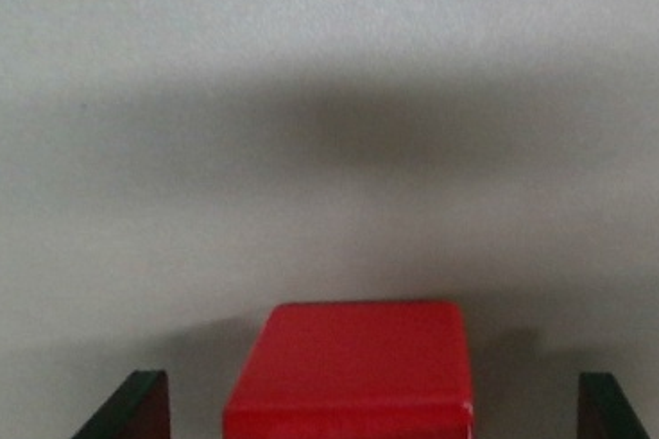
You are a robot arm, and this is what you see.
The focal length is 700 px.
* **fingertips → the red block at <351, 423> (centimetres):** 3
